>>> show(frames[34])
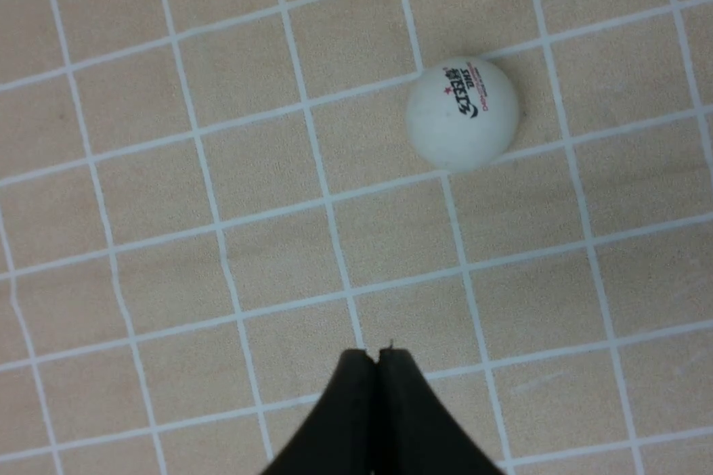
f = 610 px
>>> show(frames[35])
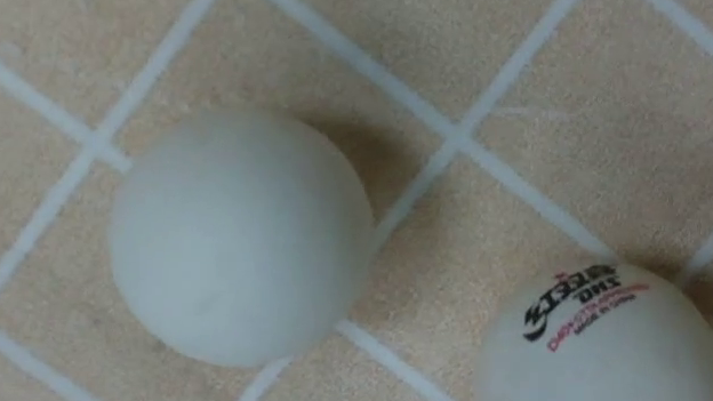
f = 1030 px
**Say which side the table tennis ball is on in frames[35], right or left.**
left

